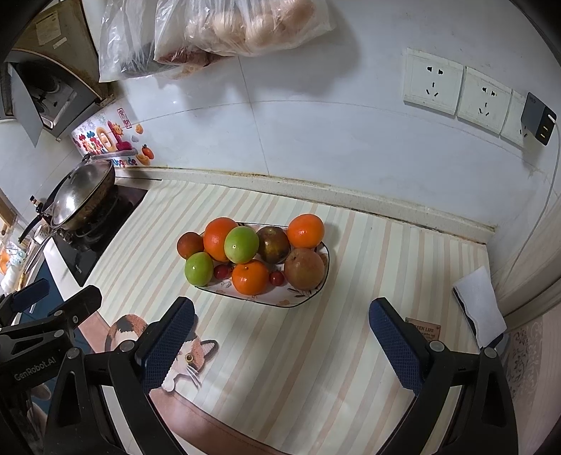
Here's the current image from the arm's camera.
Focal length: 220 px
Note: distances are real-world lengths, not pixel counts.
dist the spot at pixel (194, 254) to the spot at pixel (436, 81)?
48.6 centimetres

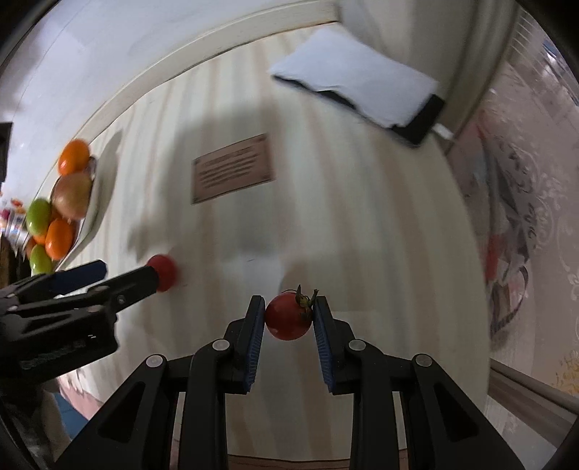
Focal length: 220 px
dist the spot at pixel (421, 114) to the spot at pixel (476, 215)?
8.8 centimetres

